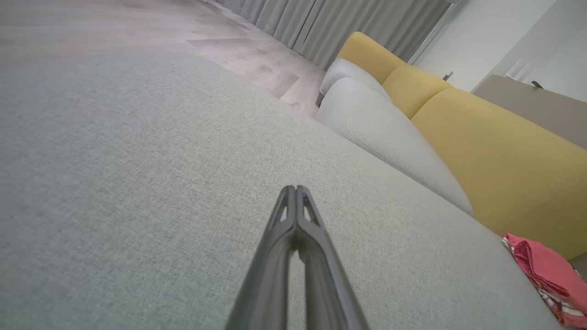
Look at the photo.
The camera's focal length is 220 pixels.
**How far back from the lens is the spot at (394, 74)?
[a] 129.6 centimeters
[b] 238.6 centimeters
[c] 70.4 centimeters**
b

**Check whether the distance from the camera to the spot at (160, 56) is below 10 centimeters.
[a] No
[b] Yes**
a

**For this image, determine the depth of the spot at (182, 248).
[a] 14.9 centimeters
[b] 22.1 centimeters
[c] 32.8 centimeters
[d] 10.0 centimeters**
a

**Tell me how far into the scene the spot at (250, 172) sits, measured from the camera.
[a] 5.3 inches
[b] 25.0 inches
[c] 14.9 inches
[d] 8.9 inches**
d

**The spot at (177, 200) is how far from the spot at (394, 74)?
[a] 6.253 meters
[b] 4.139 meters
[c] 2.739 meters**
c

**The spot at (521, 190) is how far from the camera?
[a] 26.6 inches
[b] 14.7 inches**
a

